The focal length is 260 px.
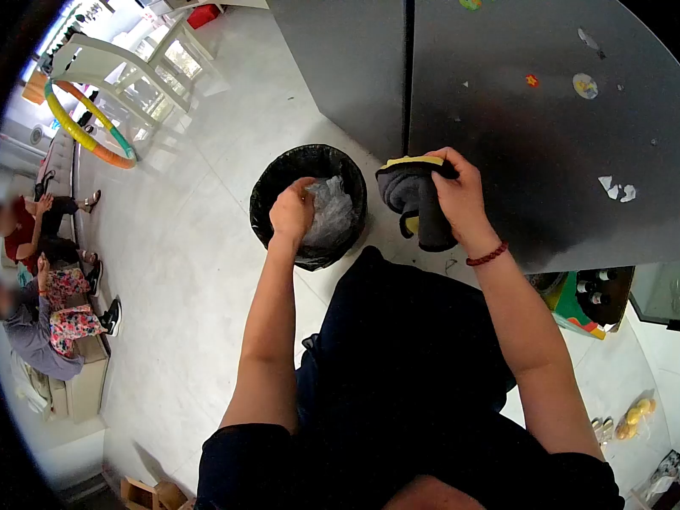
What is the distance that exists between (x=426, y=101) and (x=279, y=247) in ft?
1.472

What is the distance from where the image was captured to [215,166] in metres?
0.980

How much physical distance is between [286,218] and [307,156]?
0.216 metres

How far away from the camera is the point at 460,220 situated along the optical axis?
284mm

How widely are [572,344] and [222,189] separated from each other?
1481 millimetres

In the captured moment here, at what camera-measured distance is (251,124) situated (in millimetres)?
980

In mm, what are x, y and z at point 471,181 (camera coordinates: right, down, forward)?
(154, -89, 277)

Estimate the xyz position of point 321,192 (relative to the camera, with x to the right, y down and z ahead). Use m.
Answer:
(-0.046, -0.147, 0.608)

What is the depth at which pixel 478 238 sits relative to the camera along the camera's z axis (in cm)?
28.0

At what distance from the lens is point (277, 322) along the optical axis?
36.6 cm

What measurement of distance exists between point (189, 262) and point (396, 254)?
0.822 meters

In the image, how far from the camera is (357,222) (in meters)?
0.532

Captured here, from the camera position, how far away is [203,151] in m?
1.032

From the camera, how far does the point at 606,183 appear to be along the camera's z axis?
15.3 cm

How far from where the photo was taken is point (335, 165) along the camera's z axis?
1.857 ft

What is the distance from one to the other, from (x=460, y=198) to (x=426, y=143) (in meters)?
0.335

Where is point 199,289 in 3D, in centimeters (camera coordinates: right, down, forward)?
(-56.9, 13.4, 94.0)

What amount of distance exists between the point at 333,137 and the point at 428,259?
0.522 metres
